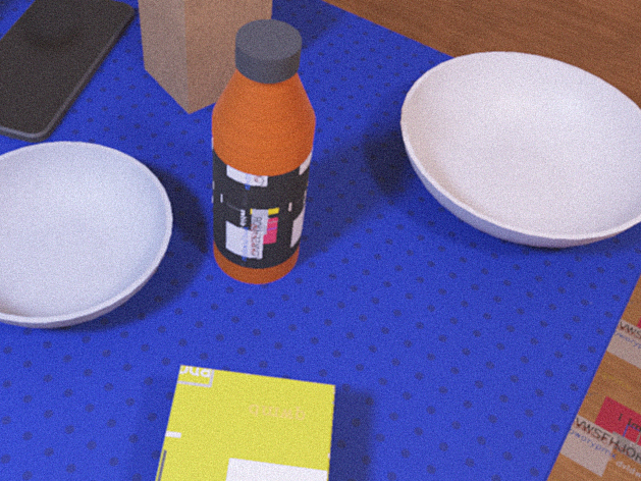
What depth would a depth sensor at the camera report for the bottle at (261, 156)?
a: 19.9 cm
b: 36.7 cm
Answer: b
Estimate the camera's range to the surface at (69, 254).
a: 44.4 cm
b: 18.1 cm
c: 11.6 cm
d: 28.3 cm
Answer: a
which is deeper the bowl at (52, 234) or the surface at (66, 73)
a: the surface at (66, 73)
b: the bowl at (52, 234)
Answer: a
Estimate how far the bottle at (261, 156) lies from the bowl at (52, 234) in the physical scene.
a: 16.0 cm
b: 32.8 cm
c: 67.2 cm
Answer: a
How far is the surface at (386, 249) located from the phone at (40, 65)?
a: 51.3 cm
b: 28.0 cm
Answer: b
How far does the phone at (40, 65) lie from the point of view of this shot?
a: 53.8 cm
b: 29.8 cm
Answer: a
